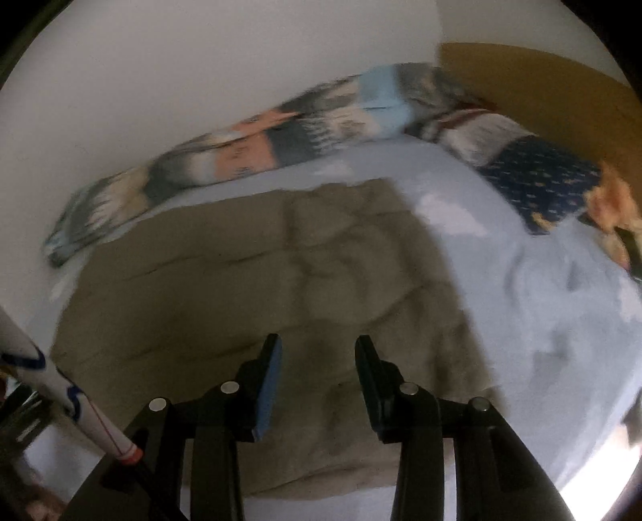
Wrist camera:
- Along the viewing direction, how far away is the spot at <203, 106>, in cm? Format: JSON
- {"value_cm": 82.8}
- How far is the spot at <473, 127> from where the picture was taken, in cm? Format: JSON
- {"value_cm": 51.7}
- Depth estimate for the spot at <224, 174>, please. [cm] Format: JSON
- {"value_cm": 61.4}
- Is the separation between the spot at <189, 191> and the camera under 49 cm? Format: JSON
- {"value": false}
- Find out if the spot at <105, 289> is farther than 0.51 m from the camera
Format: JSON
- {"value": false}
